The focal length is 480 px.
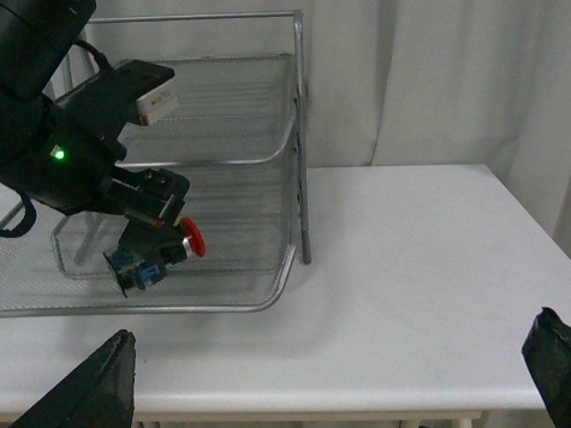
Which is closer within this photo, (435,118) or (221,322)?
(221,322)

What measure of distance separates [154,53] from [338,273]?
38.5 centimetres

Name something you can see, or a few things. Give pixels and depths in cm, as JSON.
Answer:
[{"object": "rack", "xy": [298, 111], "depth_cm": 48.8}, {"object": "button", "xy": [158, 253], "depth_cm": 36.2}]

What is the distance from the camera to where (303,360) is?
436 millimetres

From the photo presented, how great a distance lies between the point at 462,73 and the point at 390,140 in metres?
0.14

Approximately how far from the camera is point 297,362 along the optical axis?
1.421 feet

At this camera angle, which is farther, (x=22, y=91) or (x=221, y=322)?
(x=221, y=322)

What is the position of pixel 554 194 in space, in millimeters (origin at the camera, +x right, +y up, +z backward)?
(407, 30, -732)

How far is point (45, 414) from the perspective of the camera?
73mm

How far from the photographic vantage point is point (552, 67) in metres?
0.66

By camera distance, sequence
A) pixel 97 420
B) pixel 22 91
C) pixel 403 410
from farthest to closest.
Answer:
1. pixel 403 410
2. pixel 22 91
3. pixel 97 420

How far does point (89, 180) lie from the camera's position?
0.973 feet

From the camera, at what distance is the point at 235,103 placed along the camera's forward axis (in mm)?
658

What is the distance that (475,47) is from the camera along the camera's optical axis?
0.67 meters

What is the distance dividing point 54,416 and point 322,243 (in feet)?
1.75

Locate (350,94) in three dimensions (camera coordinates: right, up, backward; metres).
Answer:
(0.095, 0.175, -0.707)

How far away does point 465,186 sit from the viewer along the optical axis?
2.405 feet

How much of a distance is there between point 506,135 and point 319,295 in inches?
17.42
